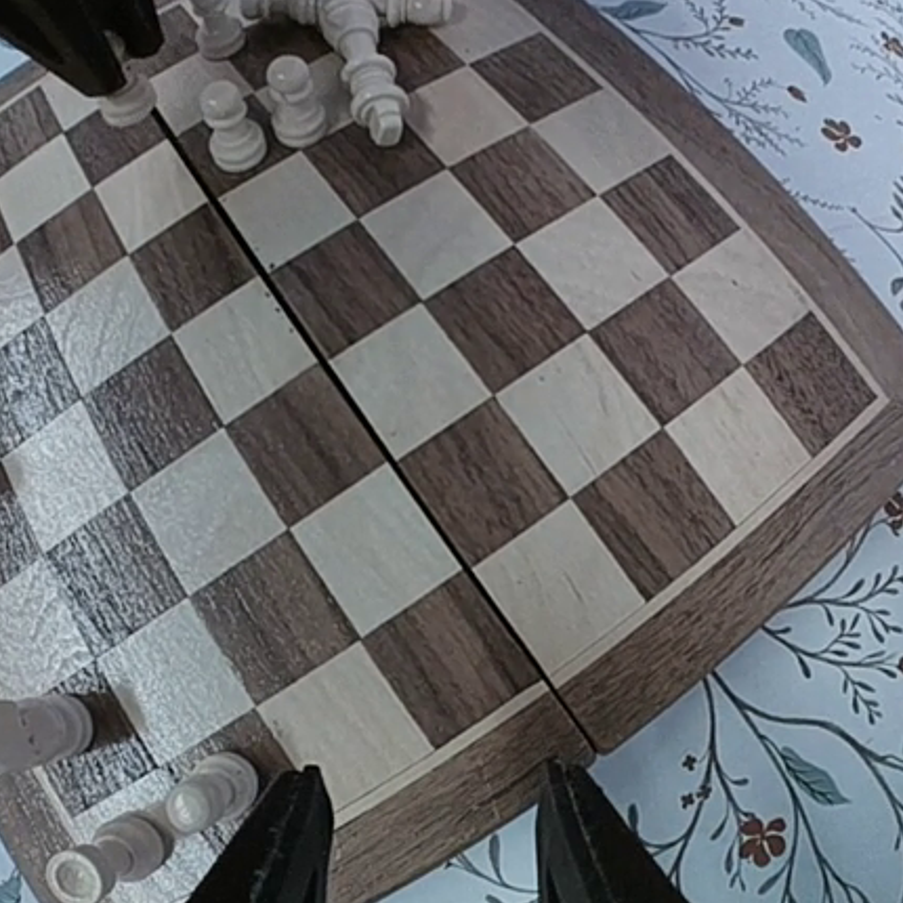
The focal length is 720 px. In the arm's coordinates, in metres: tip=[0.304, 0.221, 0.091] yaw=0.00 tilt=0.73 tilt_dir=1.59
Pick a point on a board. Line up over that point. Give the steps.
Board: pixel (381, 467)
Going straight down, the gripper lands at: (432, 740)
Offset right in the image ≈ -0.011 m
Offset up in the image ≈ 0.063 m
Image right, in the arm's axes = (cos(yaw), sin(yaw)) = (cos(0.00), sin(0.00)) = (1.000, 0.000)
Image up, in the arm's axes = (-sin(yaw), cos(yaw)) = (0.000, 1.000)
Move = offset right · image right + offset up · image up = -0.011 · (1.000, 0.000) + 0.063 · (0.000, 1.000) = (-0.011, 0.063) m
Target = tip + move = (0.304, 0.221) + (-0.011, 0.063) = (0.293, 0.284) m
Length of the move = √((-0.011)² + 0.063²) = 0.064 m
Lined up before moving (within 0.02 m)? 0.064 ≥ 0.02, so no
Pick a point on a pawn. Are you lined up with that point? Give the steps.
Pawn: pixel (297, 120)
Going straight down, the gripper lands at: (432, 740)
Offset right in the image ≈ -0.034 m
Offset up in the image ≈ 0.160 m
Image right, in the arm's axes = (cos(yaw), sin(yaw)) = (cos(0.00), sin(0.00)) = (1.000, 0.000)
Image up, in the arm's axes = (-sin(yaw), cos(yaw)) = (0.000, 1.000)
Move = offset right · image right + offset up · image up = -0.034 · (1.000, 0.000) + 0.160 · (0.000, 1.000) = (-0.034, 0.160) m
Target = tip + move = (0.304, 0.221) + (-0.034, 0.160) = (0.270, 0.381) m
Length of the move = √((-0.034)² + 0.160²) = 0.164 m
Lined up (within 0.02 m)? 0.164 ≥ 0.02, so no
